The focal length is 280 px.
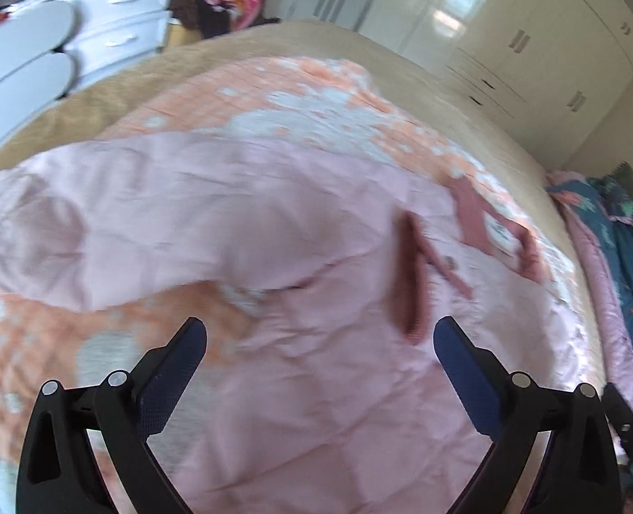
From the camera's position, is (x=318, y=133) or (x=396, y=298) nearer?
(x=396, y=298)

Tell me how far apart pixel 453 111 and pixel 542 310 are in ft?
2.831

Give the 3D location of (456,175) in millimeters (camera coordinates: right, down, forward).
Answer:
(274, -158, 482)

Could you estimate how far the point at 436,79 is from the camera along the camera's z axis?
3.697 feet

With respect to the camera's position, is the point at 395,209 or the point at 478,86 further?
the point at 478,86

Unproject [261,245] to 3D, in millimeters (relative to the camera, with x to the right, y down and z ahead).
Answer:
(-34, -7, 169)

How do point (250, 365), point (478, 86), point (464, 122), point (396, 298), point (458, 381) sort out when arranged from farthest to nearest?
1. point (478, 86)
2. point (464, 122)
3. point (396, 298)
4. point (250, 365)
5. point (458, 381)

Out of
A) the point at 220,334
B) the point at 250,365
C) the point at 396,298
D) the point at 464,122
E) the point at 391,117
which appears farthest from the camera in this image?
the point at 464,122

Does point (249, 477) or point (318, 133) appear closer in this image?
point (249, 477)

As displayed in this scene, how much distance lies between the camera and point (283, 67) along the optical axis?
448 millimetres

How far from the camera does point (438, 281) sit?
0.714ft

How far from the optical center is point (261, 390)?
14.9cm

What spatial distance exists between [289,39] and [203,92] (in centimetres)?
49.4

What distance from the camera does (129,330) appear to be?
156mm

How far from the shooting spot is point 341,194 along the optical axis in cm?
25.9

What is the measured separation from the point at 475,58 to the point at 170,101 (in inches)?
97.89

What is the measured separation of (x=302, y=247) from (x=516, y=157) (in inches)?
51.38

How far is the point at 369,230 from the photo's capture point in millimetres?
255

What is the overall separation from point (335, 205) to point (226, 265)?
0.122m

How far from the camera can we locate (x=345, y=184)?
0.271 metres

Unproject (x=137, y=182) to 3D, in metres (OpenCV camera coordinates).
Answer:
(-0.141, -0.057, 0.181)

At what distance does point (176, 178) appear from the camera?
187mm

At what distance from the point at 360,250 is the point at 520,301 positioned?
0.221 metres
